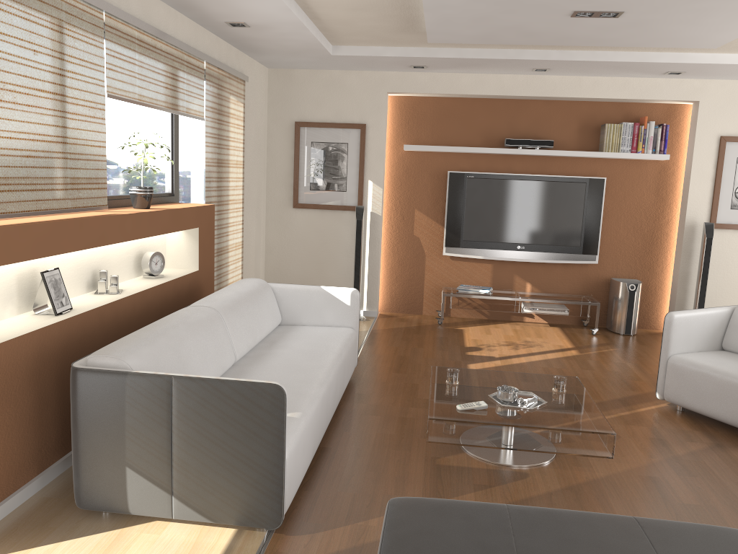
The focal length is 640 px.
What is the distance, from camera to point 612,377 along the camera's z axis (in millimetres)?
4976

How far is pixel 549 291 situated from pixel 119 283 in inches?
175

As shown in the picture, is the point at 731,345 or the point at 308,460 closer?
the point at 308,460

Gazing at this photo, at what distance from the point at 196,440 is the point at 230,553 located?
0.45 m

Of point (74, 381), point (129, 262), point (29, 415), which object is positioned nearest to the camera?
point (74, 381)

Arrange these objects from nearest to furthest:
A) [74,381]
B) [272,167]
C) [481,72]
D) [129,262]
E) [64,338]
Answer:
[74,381] → [64,338] → [129,262] → [481,72] → [272,167]

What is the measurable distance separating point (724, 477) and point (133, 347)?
9.85 ft

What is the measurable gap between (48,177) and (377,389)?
2485mm

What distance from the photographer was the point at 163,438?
2.55m

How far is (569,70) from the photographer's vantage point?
19.4 ft

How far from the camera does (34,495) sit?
2.85 meters

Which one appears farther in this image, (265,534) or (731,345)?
(731,345)

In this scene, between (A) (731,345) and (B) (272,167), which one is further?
(B) (272,167)

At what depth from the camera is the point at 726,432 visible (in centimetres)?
394

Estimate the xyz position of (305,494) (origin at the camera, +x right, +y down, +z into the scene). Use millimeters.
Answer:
(-295, 1006, 2959)

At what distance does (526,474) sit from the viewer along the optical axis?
326 centimetres

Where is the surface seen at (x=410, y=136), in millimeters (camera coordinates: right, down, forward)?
(435, -1472, 6710)

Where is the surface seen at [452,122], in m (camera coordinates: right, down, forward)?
(0.87, -1.60, 6.64)

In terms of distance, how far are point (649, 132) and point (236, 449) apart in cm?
539

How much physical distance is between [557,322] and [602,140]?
193 centimetres

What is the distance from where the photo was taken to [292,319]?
4.69 metres

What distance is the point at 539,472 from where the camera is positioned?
3.28m

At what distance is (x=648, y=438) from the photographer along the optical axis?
12.5 feet
